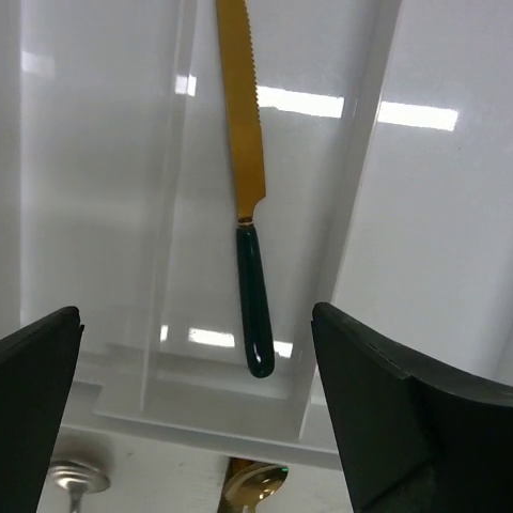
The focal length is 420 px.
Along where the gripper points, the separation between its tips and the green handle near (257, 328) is 0.031 m.
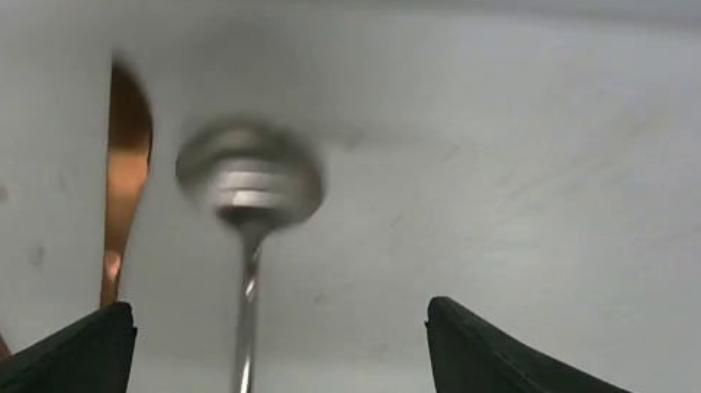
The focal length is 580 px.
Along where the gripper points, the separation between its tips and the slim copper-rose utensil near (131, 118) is 0.083 m.
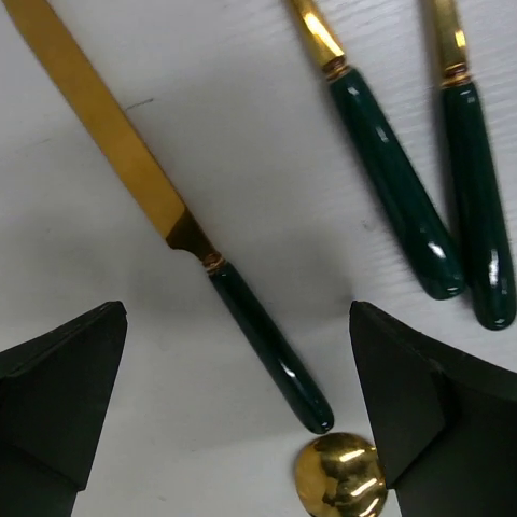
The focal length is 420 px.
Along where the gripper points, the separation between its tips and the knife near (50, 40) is 0.044 m.
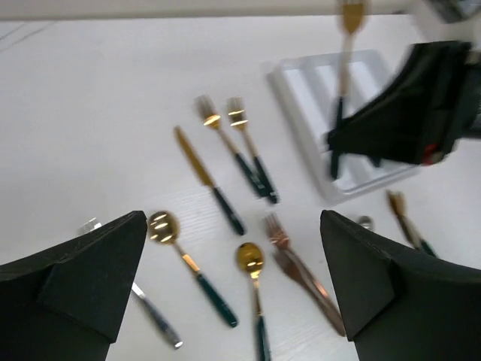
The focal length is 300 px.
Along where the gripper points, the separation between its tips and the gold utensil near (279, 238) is 0.138 m.
